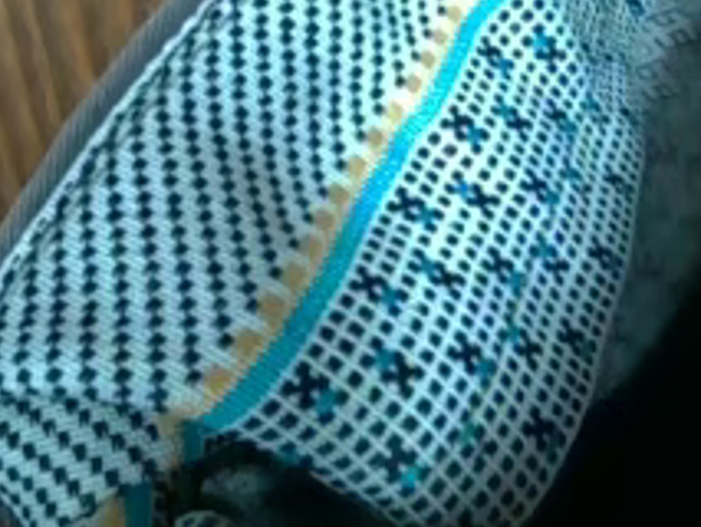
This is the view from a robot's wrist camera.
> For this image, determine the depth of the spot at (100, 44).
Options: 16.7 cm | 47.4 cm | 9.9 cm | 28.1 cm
16.7 cm
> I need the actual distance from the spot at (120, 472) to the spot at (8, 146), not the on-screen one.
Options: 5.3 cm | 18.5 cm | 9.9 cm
9.9 cm
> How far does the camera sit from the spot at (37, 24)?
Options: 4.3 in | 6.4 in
6.4 in
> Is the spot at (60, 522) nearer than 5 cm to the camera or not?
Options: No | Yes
No
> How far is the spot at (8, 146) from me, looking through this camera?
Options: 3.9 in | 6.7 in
6.7 in
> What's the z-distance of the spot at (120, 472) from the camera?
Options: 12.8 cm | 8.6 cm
8.6 cm
